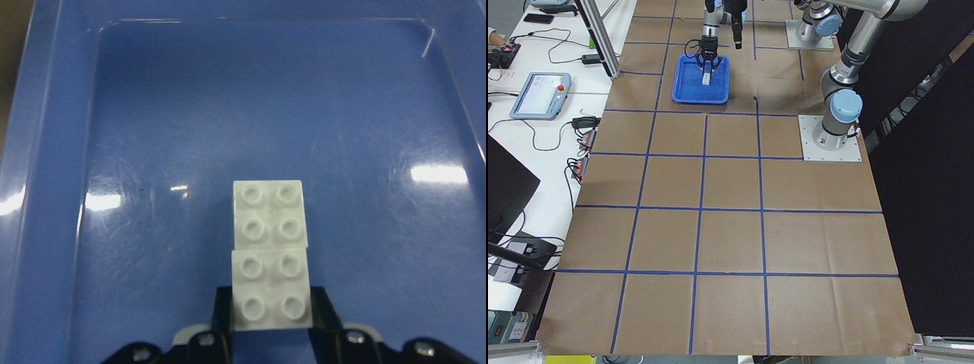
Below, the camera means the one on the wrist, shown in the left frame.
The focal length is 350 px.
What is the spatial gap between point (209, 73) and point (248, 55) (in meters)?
0.03

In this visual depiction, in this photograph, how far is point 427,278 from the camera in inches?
6.70

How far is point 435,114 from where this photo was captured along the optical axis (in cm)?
20.7

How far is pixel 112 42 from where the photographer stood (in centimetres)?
21.5

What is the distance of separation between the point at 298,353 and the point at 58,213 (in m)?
0.12

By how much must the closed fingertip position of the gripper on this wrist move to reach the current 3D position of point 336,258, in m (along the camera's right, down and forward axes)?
(0.033, -0.021, 0.012)

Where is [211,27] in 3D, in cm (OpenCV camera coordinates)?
(-2.1, -9.8, 22.4)

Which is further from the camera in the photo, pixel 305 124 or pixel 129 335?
pixel 305 124

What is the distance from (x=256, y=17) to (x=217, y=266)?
0.16 m

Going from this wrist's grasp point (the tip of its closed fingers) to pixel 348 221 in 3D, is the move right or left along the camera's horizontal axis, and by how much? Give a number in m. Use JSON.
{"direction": "right", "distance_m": 0.041}

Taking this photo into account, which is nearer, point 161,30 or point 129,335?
point 129,335

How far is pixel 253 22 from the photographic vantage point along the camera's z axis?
228mm

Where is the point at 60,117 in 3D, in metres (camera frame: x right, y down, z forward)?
(-0.090, -0.032, 0.174)

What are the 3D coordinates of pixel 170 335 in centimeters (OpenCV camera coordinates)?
(-3.2, 6.7, 15.4)

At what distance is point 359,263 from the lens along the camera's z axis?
17.1 cm

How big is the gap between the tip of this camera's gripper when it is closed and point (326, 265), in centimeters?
3.5

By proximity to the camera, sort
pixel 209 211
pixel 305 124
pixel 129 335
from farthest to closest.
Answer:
pixel 305 124
pixel 209 211
pixel 129 335

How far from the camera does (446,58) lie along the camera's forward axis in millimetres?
223

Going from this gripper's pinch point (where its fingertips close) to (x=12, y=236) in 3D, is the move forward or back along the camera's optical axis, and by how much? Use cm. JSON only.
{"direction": "back", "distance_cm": 2.3}

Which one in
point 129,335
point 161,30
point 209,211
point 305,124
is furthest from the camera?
point 161,30

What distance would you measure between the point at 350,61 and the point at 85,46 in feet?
0.52

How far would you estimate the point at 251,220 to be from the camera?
153mm

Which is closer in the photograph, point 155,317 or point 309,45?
point 155,317

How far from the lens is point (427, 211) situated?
18.3cm

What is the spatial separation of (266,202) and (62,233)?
0.10m

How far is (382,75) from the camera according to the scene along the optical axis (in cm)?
21.7

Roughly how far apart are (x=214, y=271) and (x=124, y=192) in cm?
6.1
